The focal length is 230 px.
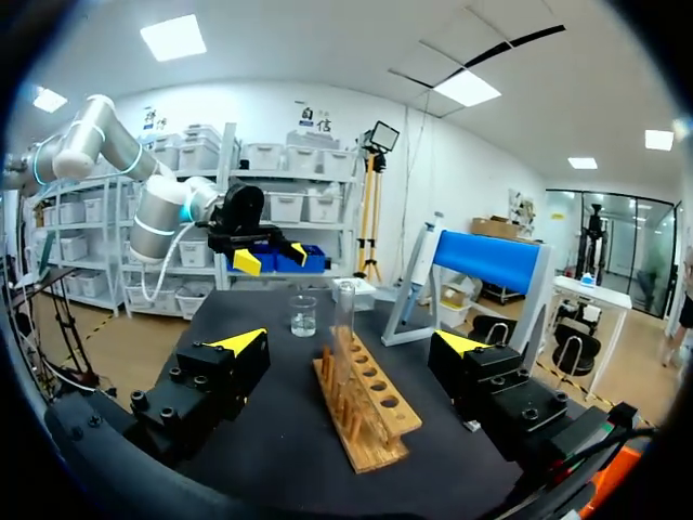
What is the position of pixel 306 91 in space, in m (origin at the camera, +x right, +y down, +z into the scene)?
(-0.513, -1.876, 2.142)

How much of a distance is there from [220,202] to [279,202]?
55.39 inches

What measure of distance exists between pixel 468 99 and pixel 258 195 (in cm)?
287.9

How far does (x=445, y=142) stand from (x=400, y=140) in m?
0.81

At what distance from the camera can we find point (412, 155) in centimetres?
268.6

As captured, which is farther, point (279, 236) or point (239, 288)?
point (239, 288)

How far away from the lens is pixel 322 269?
1.95m

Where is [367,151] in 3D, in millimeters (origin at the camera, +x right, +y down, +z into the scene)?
(139, -861, 1798)

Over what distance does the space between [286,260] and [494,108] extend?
3.10 meters

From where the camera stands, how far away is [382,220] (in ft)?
8.78

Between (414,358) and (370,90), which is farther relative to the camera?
(370,90)

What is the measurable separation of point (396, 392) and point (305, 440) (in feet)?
0.46

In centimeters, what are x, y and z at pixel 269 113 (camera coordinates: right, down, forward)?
(-90.5, -154.2, 206.6)

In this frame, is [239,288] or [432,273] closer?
[432,273]

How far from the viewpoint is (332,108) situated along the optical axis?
2.28 m

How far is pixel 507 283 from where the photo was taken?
0.884 ft

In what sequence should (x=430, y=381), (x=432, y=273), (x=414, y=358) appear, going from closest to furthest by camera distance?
(x=430, y=381)
(x=414, y=358)
(x=432, y=273)

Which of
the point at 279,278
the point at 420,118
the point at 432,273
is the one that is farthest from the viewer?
the point at 420,118

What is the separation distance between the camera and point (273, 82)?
6.541ft

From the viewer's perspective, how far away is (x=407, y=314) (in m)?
0.43

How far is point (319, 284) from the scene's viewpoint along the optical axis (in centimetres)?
245.8

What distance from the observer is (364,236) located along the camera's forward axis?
192.4 cm

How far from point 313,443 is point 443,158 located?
3.37 meters
